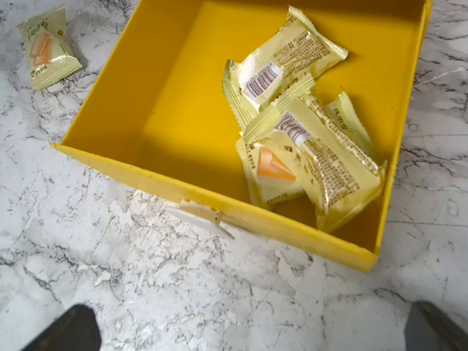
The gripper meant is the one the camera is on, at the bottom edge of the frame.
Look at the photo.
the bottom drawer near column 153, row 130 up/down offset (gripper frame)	down: 2.3cm
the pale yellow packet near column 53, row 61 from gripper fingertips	32.0cm
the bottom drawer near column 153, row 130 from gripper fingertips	19.2cm
